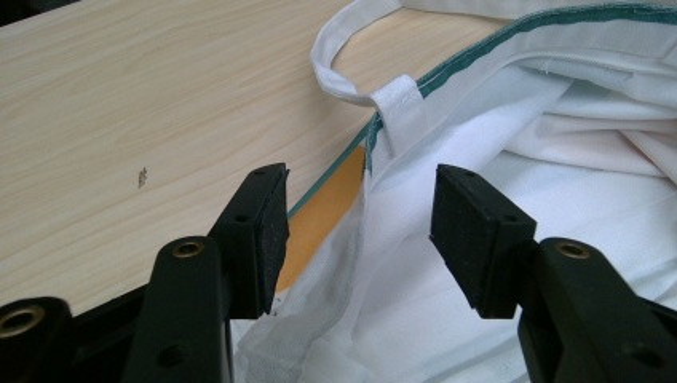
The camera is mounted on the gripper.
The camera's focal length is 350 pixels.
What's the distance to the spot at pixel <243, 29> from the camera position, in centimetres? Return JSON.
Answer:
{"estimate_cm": 30}
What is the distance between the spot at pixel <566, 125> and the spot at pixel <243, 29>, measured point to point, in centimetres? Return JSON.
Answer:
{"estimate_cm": 26}
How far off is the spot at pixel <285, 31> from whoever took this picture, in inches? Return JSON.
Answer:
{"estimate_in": 12}
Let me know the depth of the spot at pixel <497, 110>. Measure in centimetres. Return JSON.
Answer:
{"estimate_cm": 20}
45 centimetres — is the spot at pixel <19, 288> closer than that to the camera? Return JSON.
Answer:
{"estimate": true}
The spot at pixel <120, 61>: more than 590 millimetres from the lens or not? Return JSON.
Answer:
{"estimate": false}
